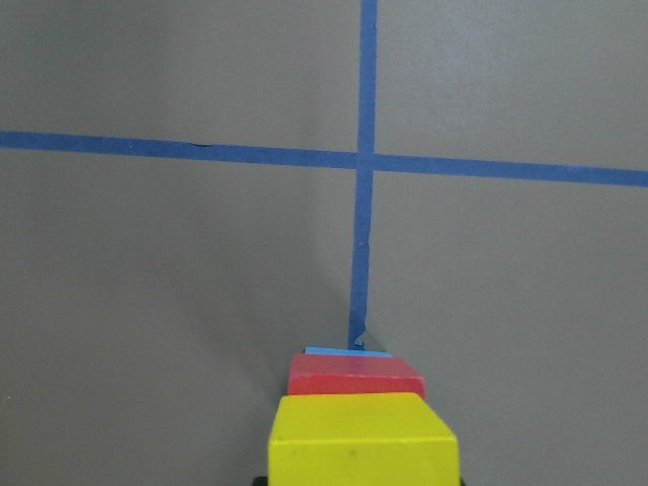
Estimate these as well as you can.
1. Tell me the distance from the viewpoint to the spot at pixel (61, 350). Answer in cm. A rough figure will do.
About 26 centimeters from the camera.
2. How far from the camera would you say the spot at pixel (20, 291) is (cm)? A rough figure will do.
Estimated at 27 centimeters.
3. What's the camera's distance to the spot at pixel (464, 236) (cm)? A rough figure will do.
Around 28 centimeters.
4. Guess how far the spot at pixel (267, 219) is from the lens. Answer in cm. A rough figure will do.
Close to 27 centimeters.
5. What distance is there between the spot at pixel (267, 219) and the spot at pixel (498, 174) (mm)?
Approximately 140 millimeters.
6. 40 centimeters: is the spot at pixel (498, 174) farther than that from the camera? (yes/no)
no
